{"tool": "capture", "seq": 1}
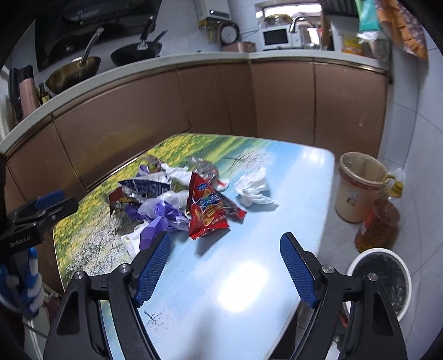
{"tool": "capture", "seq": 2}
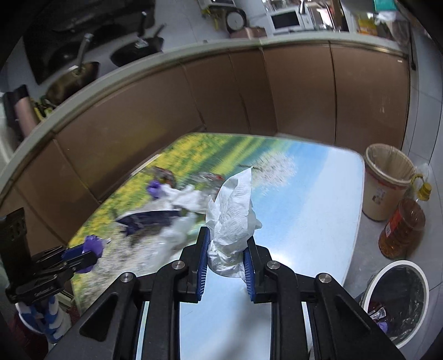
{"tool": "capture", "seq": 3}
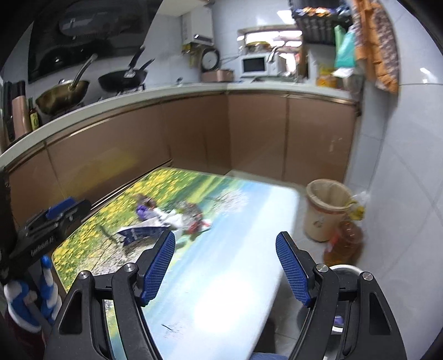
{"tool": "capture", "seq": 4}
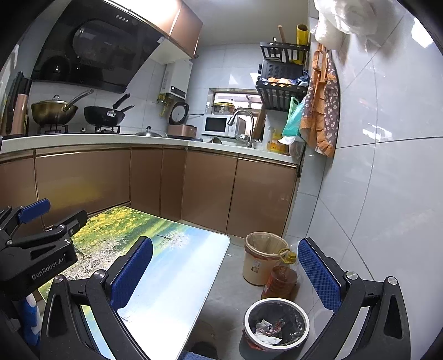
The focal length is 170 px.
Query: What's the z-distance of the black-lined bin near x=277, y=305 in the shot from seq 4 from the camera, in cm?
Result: 55.5 cm.
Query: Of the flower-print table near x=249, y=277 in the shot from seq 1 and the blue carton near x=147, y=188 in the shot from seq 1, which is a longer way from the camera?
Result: The blue carton.
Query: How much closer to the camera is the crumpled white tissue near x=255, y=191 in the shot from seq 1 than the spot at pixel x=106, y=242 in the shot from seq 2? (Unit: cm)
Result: 4.4 cm.
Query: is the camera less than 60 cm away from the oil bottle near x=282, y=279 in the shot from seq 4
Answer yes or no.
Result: No.
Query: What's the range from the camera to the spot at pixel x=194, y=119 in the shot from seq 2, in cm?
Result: 71.3 cm.
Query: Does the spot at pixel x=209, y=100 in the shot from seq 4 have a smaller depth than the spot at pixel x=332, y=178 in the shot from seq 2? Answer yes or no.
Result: No.
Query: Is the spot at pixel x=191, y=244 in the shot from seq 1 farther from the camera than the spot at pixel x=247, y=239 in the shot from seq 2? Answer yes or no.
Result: Yes.
